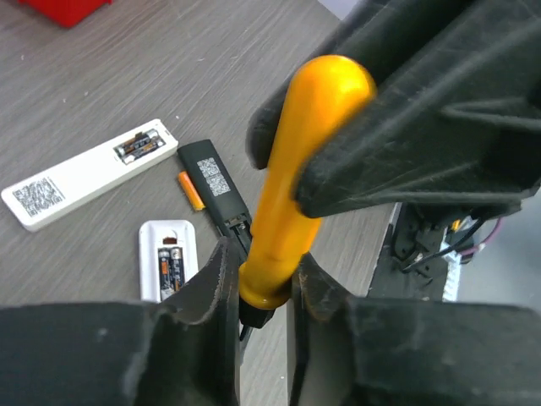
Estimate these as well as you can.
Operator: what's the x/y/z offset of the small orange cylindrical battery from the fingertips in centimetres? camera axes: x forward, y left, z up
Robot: (18.0, 7.7, 3.2)
